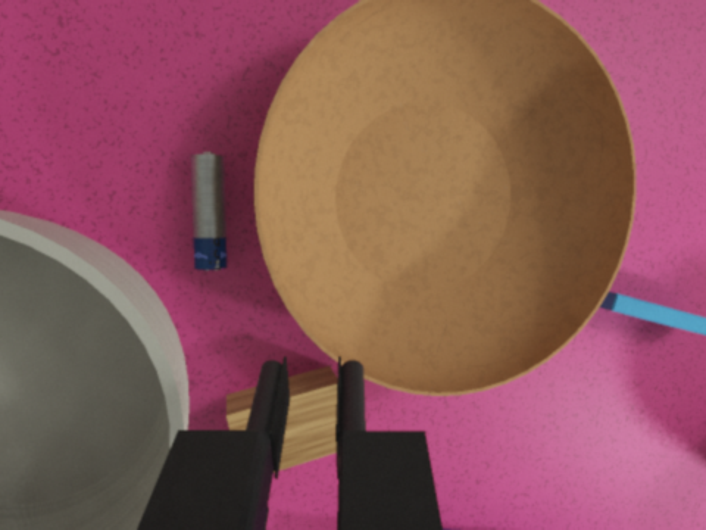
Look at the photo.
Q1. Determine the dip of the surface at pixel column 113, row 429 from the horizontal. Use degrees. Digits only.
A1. 0

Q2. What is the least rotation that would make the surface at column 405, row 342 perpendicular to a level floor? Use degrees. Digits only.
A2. 54

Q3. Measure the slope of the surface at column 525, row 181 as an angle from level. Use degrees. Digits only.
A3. 23

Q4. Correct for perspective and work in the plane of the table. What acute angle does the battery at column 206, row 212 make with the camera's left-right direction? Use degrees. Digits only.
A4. 90

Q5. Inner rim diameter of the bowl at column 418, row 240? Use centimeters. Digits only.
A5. 16.9

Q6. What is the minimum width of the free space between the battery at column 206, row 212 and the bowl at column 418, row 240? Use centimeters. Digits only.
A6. 2.2

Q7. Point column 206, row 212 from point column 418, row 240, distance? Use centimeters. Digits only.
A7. 10.2

